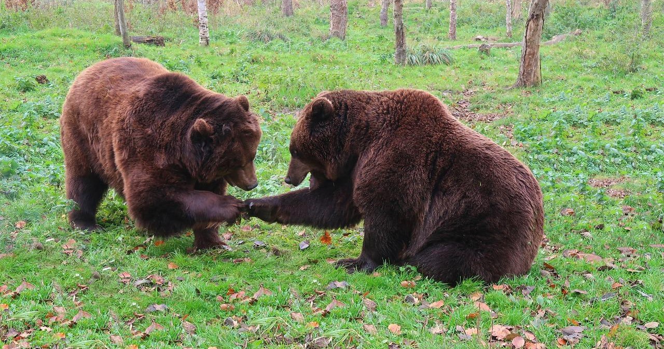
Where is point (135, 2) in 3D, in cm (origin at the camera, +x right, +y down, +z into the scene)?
(-1010, -883, 2986)

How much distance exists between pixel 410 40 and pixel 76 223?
17.9 metres

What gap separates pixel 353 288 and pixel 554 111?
362 inches

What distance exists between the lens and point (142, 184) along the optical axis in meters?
5.82

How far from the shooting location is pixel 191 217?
5.89 metres

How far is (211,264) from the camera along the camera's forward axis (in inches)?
244

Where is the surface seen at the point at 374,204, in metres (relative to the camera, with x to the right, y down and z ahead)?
(0.41, 0.29, 5.68)

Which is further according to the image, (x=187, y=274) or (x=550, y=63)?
(x=550, y=63)

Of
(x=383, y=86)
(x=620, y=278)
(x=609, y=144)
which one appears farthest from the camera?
(x=383, y=86)

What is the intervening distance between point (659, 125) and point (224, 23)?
18.4m

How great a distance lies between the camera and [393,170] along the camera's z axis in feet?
18.4

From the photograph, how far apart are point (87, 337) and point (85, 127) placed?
3.01m

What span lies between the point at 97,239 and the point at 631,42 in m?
17.4

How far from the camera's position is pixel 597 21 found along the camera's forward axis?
26.0 m

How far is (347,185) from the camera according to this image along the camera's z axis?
6.17m

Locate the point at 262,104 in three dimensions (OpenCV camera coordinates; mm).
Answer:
(-1553, -1570, 13016)

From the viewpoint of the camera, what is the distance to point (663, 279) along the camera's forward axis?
216 inches

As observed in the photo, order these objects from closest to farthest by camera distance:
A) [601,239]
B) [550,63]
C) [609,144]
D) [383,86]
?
[601,239] → [609,144] → [383,86] → [550,63]

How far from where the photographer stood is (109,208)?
7.71m

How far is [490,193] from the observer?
17.8 feet

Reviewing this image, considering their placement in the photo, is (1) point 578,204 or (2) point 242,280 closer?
(2) point 242,280

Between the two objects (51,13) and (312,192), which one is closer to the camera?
(312,192)

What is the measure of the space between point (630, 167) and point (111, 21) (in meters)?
19.5
